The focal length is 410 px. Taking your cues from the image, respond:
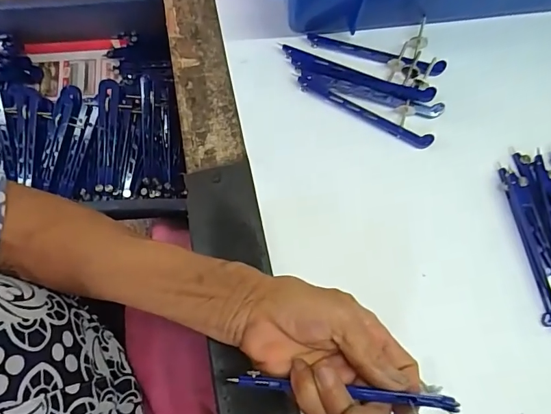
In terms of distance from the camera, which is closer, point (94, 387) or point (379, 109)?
point (94, 387)

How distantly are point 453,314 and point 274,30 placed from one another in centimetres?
27.9

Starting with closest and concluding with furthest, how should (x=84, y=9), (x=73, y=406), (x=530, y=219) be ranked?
(x=73, y=406) < (x=530, y=219) < (x=84, y=9)

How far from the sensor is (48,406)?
0.770 ft

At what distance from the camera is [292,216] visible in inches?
13.15

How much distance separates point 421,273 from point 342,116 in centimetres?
14.1

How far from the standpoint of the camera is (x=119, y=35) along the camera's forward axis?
557 millimetres

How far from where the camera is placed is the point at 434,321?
1.025 feet

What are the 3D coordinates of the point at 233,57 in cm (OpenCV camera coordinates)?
(-3.7, -12.9, 35.8)

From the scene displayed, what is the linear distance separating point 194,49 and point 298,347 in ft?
0.869

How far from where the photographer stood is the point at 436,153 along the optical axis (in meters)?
0.336

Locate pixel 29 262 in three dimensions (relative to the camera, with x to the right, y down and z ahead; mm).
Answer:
(-161, 36, 269)

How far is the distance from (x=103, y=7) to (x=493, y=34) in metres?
0.441

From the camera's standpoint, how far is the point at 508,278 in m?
0.314

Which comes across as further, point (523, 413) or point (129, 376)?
point (129, 376)

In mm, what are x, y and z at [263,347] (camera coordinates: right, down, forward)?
(-7, 83, 244)

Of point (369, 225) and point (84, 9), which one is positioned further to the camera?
point (84, 9)

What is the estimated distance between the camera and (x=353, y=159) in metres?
0.338

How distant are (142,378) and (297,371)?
6.52 inches

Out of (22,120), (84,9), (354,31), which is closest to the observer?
(354,31)

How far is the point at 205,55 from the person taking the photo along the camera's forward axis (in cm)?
36.4

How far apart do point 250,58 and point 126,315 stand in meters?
0.243

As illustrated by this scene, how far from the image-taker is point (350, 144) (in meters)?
0.341
